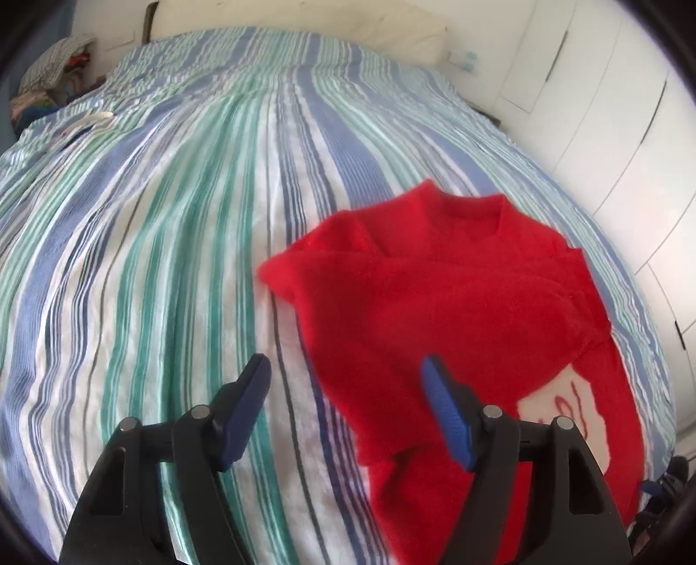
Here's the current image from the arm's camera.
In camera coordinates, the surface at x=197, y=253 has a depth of 15.8 cm.
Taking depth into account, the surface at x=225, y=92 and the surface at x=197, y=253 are 49.9 cm apart.
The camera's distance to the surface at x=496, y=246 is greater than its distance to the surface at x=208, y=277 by 9.0 cm.
